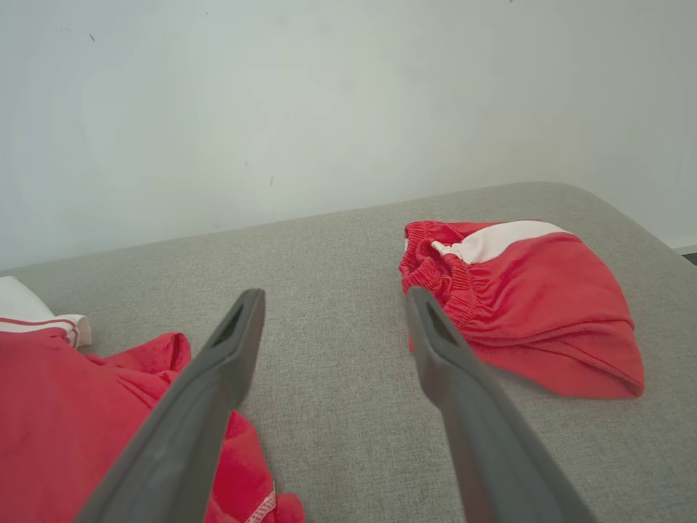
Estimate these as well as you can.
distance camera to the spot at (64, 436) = 210 mm
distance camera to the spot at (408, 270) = 270 mm
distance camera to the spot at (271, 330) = 293 mm
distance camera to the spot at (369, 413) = 231 mm
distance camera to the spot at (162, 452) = 59 mm
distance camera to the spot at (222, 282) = 356 mm
